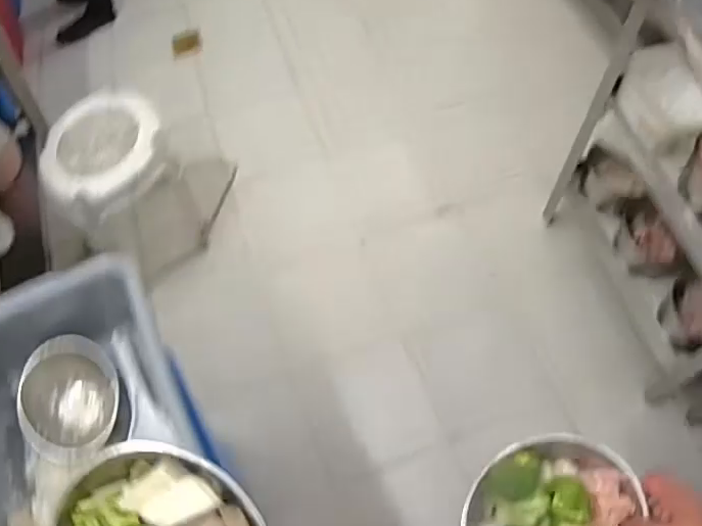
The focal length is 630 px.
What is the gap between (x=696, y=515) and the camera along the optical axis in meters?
0.450

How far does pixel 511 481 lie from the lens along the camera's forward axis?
521 millimetres

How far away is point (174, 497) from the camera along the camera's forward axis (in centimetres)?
40.5

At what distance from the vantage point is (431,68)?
79.73 inches

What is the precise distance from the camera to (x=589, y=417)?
143.8 cm

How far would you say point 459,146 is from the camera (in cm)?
183.1

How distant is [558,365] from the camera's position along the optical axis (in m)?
1.501

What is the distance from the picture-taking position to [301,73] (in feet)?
6.502

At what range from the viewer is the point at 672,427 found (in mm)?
1420
